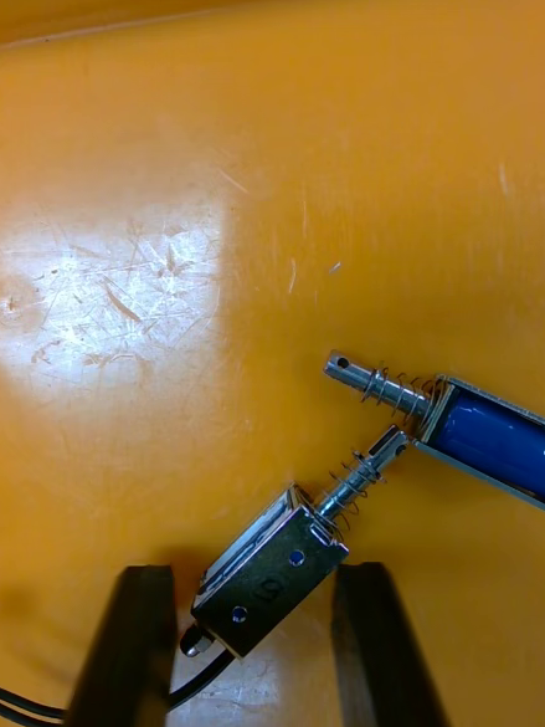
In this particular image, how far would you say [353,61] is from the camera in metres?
0.100

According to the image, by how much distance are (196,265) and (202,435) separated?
0.037 metres

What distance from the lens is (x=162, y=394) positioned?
0.107 metres

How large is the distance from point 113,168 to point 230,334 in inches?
1.74

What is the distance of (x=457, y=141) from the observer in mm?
101

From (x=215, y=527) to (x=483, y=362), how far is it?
6.8 cm

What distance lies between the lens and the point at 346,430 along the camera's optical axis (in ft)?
0.350

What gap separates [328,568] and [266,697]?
0.138ft

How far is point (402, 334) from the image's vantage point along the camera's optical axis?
0.343ft

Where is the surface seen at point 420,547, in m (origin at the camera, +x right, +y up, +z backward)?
(0.032, -0.040, -0.108)

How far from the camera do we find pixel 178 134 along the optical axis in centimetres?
10.2

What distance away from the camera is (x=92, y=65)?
101mm

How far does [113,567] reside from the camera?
0.111 meters

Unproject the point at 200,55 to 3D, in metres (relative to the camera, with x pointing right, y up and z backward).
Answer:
(-0.015, 0.065, -0.101)

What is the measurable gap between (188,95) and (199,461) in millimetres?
79

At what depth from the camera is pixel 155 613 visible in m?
0.089

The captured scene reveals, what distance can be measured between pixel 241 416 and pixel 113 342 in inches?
1.28

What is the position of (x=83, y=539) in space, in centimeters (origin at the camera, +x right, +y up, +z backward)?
(-4.3, -4.0, -11.1)
